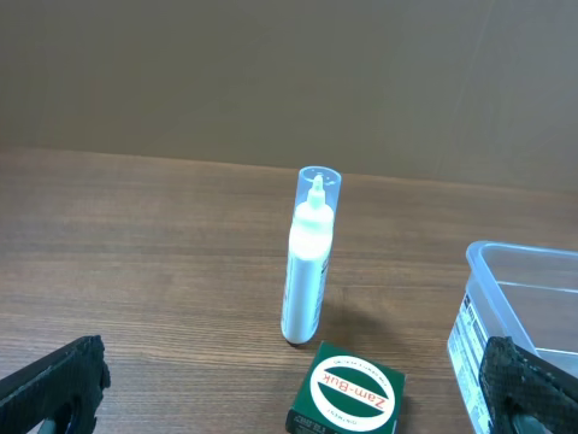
**Question:** which one is more distant the spot at pixel x=550, y=276 or the spot at pixel x=467, y=174
**Answer:** spot at pixel x=467, y=174

**Question:** Hey, which is nearer the camera, the spot at pixel x=495, y=124 or the spot at pixel x=240, y=300?
**Answer:** spot at pixel x=240, y=300

**Question:** Give me the depth of the spot at pixel x=158, y=393. In centimeters, please.
**Answer:** 27.0

